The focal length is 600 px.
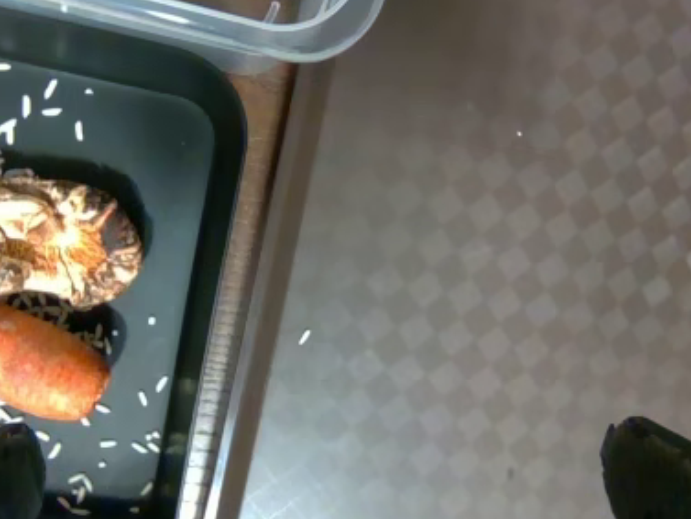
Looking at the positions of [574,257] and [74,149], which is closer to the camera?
[74,149]

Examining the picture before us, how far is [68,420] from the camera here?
0.656 feet

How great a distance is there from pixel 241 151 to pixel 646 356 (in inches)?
7.94

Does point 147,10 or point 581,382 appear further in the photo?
point 581,382

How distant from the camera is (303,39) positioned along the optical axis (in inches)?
5.11

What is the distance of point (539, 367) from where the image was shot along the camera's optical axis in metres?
0.263

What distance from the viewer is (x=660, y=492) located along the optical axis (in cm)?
8.3

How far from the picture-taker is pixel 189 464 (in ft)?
0.760

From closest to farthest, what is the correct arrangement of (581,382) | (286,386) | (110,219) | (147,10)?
(147,10) < (110,219) < (286,386) < (581,382)

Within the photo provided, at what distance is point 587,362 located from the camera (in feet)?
0.878

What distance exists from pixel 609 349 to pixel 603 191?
0.231ft

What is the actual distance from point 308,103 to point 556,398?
6.56 inches

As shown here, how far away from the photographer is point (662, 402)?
0.915ft

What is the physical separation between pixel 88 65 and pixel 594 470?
0.271 m

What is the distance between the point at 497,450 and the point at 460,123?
141mm

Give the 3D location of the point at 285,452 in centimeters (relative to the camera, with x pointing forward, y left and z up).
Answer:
(24.3, 2.5, -7.8)

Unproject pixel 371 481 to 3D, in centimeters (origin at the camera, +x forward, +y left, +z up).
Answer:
(25.4, -1.1, -9.3)

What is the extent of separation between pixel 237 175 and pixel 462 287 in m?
0.104

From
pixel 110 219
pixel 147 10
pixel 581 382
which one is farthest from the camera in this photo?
pixel 581 382

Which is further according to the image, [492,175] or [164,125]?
[492,175]

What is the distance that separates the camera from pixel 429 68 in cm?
23.3

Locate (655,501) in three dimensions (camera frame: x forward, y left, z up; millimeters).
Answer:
(85, -43, -34)

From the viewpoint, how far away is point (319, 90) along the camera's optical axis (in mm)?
221
